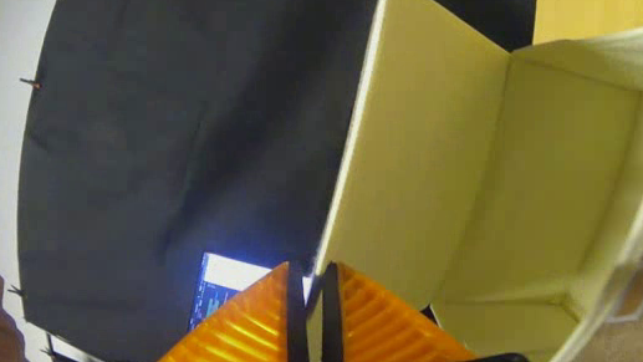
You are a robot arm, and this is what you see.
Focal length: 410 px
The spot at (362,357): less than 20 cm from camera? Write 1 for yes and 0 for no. 1
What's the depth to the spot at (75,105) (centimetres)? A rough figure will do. 126 cm.
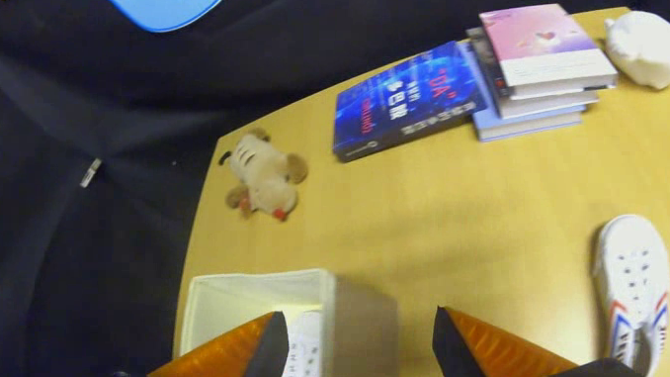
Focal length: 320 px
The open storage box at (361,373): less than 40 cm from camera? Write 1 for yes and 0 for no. 1
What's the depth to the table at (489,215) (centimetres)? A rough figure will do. 38 cm.
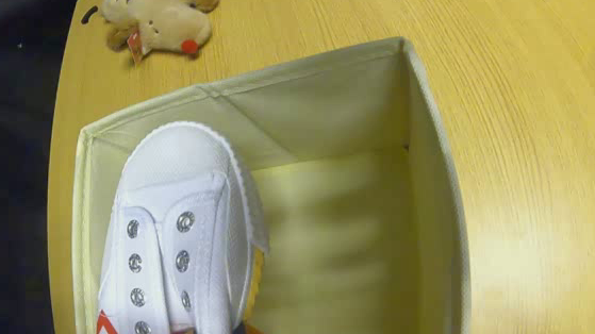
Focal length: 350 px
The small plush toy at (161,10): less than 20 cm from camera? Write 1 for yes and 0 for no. 0
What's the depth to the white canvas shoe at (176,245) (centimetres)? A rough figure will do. 13 cm.
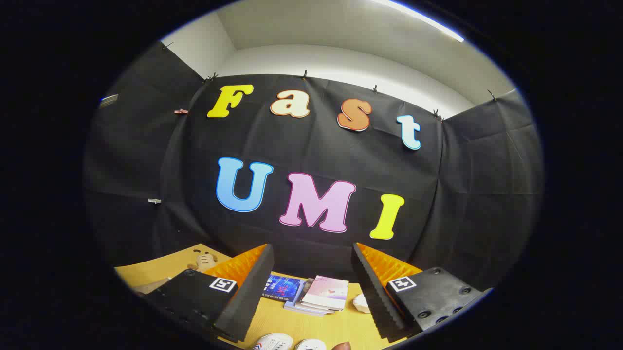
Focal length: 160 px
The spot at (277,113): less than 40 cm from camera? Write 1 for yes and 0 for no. 0
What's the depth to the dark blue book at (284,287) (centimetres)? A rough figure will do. 51 cm.
